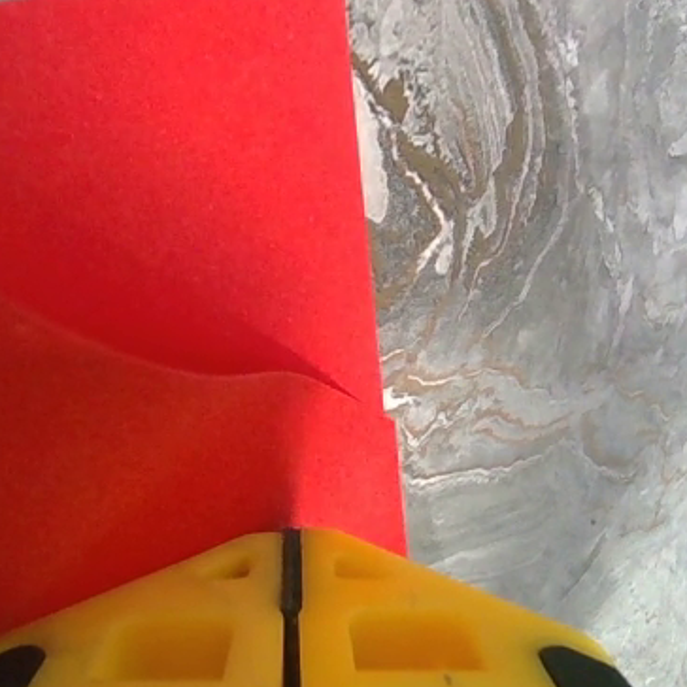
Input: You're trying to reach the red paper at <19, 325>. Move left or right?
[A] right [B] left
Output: B
